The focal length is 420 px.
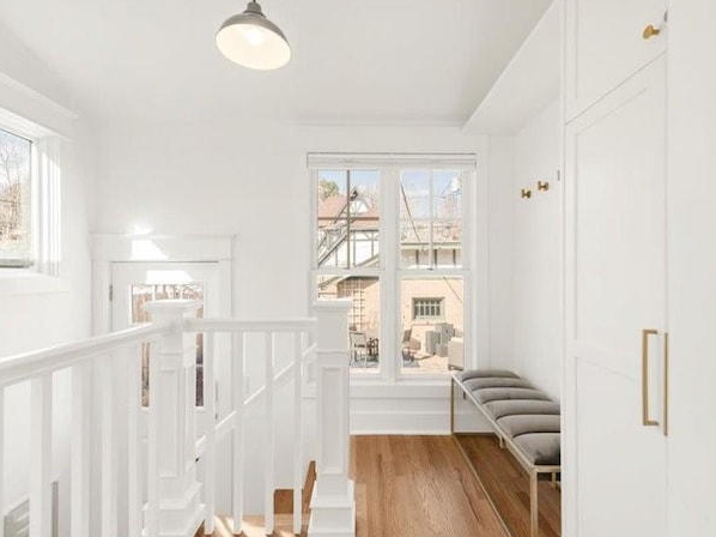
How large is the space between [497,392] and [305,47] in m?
2.47

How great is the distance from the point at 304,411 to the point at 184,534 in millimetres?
1538

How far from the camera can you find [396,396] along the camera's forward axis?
331 centimetres

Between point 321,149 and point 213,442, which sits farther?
point 321,149

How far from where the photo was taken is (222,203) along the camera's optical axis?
3.33 m

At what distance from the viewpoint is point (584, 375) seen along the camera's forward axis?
1522 mm

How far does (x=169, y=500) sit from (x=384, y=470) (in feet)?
4.50

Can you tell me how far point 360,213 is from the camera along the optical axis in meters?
3.44

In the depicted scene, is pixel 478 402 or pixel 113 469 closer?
pixel 113 469

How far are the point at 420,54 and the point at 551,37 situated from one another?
36.8 inches

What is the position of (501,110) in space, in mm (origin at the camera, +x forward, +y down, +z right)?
(2843, -1052, 956)

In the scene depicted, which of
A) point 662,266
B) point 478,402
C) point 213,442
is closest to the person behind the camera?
point 662,266

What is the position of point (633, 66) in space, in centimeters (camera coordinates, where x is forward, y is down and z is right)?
(124, -59, 80)

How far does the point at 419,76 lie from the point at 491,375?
2.14 metres

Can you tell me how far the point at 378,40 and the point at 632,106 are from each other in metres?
1.80

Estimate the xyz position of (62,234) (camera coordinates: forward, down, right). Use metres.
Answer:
(2.97, -0.24, -2.07)

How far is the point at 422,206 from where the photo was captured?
345cm

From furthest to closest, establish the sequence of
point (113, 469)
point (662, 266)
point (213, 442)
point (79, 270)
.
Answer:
point (79, 270) → point (213, 442) → point (113, 469) → point (662, 266)

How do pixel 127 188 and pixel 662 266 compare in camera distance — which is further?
pixel 127 188

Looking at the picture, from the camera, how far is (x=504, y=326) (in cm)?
329

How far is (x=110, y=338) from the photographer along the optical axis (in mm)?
1372

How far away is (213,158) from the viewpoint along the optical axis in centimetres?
334

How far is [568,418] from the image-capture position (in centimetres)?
163
